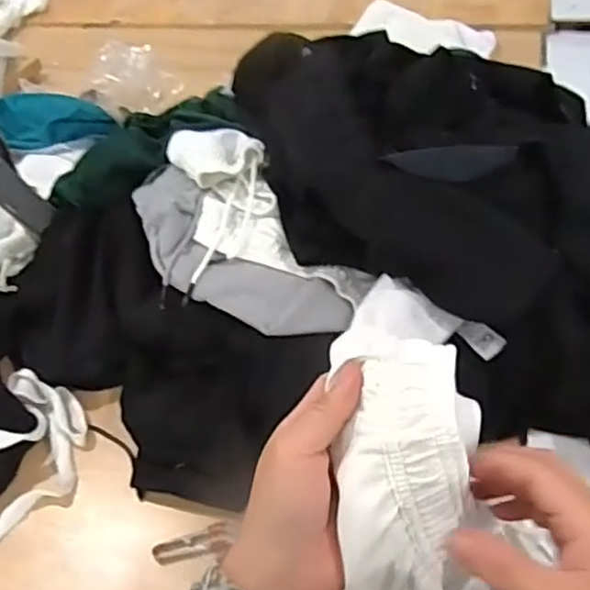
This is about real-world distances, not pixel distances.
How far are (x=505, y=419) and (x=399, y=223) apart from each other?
0.754 ft

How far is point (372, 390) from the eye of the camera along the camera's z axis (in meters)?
0.347

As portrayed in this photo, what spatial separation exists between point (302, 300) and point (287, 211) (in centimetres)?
9.8

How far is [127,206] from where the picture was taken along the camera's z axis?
791mm

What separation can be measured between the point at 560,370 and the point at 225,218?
0.378 metres

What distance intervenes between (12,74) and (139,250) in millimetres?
742

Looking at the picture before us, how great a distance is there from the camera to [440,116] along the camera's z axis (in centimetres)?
68.6

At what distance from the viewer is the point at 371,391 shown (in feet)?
1.138

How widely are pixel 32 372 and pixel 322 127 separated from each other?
433mm

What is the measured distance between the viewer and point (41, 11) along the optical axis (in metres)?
1.580

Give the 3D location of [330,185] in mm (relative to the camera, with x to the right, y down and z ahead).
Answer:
(35, -108, 649)

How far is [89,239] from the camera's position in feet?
2.632

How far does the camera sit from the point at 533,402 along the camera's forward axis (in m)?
0.655

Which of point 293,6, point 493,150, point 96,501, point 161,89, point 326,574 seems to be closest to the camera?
point 326,574

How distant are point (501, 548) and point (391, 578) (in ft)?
0.212

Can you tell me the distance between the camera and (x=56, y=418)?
74.7 cm

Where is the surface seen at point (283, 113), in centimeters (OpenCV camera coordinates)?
(-1.1, -19.1, 69.0)

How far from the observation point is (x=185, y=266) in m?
0.720

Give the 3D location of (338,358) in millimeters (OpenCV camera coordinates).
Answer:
(24, 35, 367)

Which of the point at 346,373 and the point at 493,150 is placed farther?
the point at 493,150

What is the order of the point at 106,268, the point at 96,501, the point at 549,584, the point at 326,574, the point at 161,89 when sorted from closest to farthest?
the point at 549,584 < the point at 326,574 < the point at 96,501 < the point at 106,268 < the point at 161,89

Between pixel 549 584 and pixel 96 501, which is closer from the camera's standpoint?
pixel 549 584

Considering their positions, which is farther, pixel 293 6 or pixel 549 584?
pixel 293 6
